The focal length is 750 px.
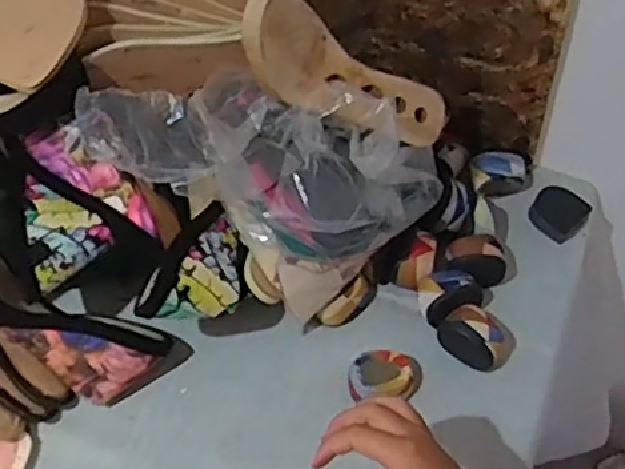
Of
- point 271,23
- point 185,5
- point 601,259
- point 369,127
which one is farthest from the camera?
point 601,259

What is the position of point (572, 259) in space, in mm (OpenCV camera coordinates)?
(286, 27, 797)

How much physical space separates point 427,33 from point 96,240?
38.5 centimetres

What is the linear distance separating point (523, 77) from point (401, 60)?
0.448ft

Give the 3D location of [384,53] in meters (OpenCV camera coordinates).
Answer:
(0.079, -0.196, 0.814)

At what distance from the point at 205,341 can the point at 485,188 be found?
1.152 ft

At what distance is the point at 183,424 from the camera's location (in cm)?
73.9

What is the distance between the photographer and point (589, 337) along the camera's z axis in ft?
3.52

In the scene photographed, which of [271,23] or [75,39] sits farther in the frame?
[75,39]

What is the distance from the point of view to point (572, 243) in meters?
0.80

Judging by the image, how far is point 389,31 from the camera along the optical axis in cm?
77.6

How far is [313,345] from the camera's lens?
771 millimetres

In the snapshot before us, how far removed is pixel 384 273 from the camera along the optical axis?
2.558 feet

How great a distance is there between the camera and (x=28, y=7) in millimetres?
707

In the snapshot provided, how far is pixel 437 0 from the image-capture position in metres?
0.72

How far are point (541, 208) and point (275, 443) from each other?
378 mm

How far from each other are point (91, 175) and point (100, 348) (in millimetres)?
164

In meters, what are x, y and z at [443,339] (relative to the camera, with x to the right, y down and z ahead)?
(0.131, 0.105, 0.739)

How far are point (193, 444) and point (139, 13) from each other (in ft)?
1.37

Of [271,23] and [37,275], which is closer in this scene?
[271,23]

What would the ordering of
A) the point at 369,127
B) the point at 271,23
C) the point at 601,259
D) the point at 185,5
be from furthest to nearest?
the point at 601,259 → the point at 185,5 → the point at 369,127 → the point at 271,23

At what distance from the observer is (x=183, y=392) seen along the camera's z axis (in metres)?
0.76

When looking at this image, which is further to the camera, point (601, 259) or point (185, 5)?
point (601, 259)
